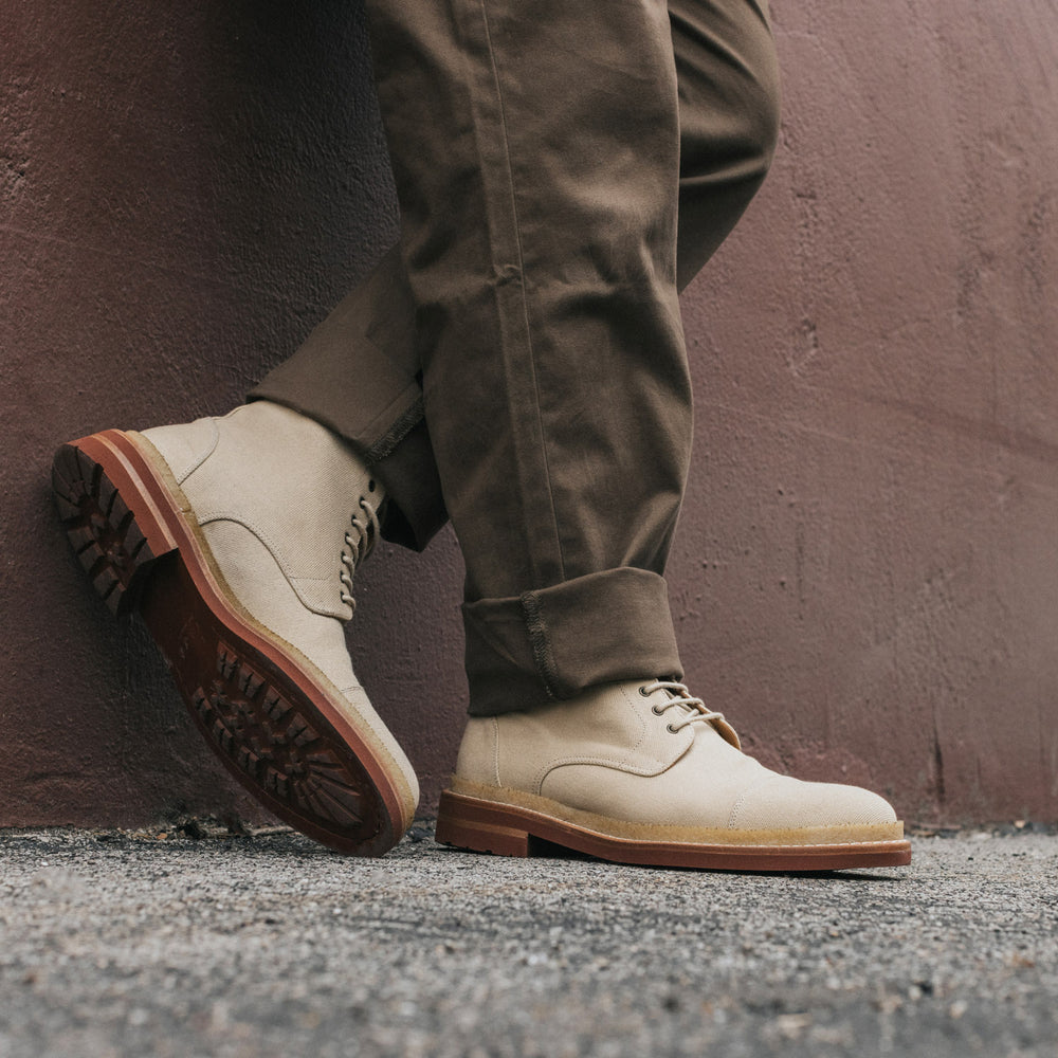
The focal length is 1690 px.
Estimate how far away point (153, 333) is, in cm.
119.7
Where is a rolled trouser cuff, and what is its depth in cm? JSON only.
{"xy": [568, 639], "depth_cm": 106.6}
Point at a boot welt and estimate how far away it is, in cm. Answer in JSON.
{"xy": [653, 842], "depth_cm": 105.8}
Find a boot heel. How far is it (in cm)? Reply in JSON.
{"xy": [109, 520], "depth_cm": 107.0}
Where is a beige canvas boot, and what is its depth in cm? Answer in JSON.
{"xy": [653, 791], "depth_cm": 106.3}
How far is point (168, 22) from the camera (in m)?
1.214
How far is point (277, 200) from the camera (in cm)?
127.1
